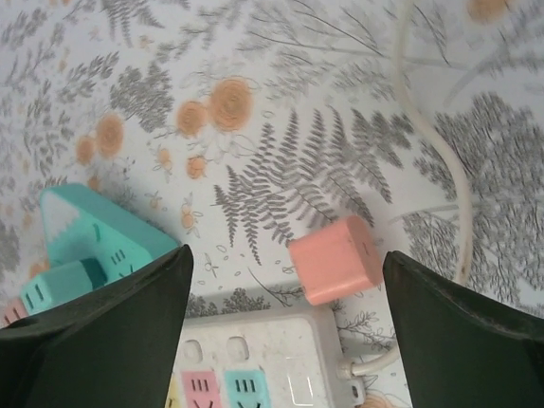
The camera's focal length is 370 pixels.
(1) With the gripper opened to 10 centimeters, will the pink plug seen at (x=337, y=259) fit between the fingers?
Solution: Yes
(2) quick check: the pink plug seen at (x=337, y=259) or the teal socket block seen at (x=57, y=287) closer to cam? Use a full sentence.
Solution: Of the pink plug seen at (x=337, y=259) and the teal socket block seen at (x=57, y=287), the one in front from the camera's view is the pink plug.
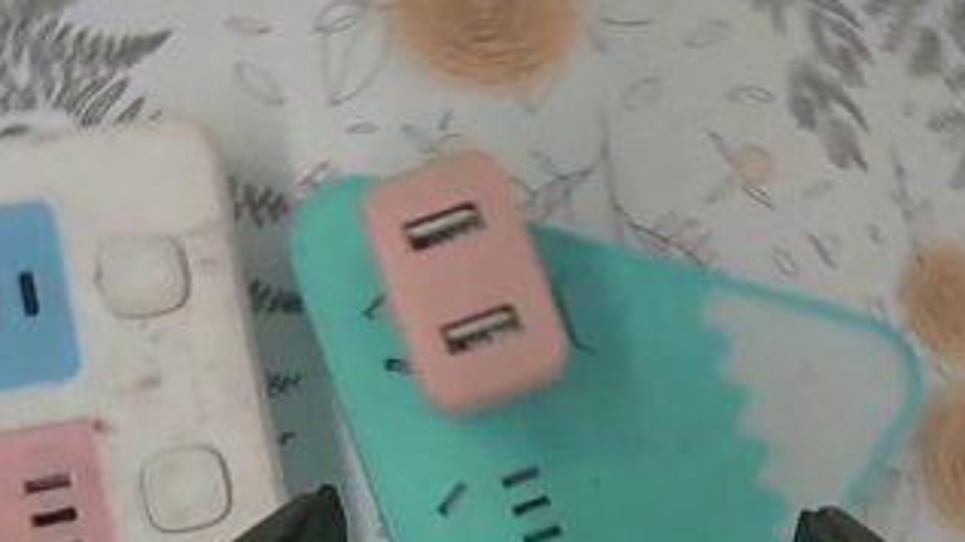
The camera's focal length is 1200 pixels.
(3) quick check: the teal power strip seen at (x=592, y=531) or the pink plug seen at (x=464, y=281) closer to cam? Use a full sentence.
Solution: Of the teal power strip seen at (x=592, y=531) and the pink plug seen at (x=464, y=281), the one in front from the camera's view is the pink plug.
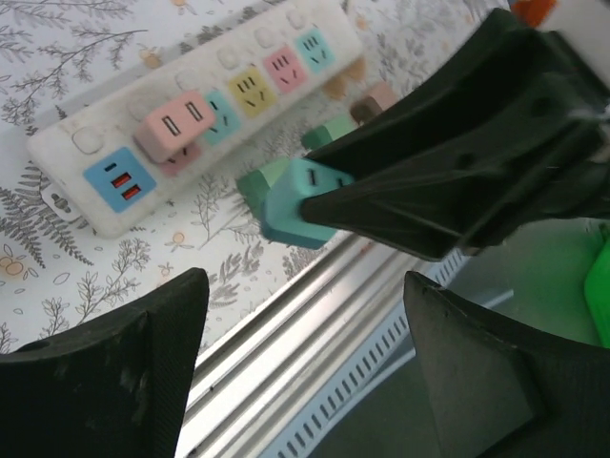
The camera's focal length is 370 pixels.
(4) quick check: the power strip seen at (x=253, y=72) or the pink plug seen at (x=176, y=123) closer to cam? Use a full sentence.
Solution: Of the power strip seen at (x=253, y=72) and the pink plug seen at (x=176, y=123), the one in front from the camera's view is the pink plug.
